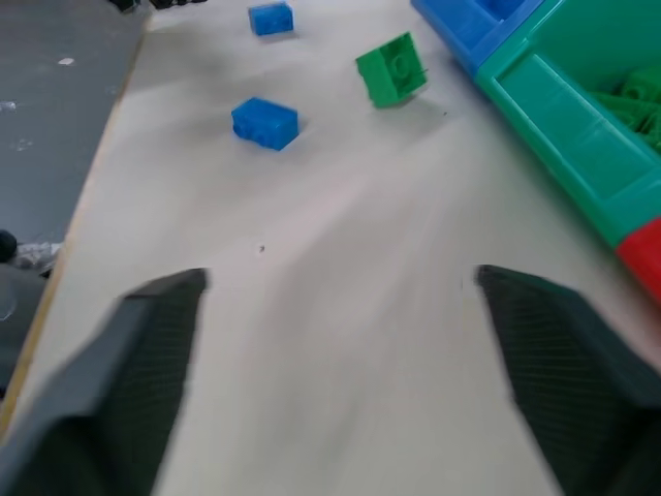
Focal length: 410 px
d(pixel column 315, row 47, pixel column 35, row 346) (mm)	269
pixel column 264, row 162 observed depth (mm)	222
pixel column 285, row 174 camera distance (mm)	215
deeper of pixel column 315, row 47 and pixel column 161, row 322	pixel column 315, row 47
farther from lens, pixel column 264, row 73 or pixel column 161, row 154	pixel column 264, row 73
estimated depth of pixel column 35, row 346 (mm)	145
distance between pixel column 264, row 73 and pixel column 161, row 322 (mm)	250
